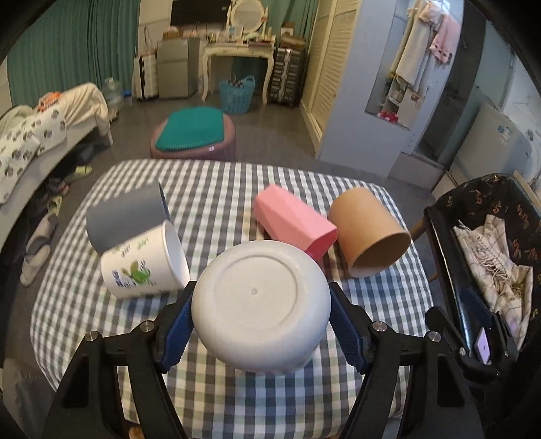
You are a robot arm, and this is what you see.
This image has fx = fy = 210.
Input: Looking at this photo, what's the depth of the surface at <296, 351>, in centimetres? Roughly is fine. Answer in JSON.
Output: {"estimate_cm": 7}
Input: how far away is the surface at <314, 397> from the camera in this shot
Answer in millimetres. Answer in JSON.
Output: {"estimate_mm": 148}
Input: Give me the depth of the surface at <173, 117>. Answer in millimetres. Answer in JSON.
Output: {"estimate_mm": 568}
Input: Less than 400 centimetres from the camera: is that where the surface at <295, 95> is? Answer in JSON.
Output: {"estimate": true}
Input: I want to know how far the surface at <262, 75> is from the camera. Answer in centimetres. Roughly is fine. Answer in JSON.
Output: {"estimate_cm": 190}
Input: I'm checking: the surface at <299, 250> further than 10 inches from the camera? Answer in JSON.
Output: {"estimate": false}
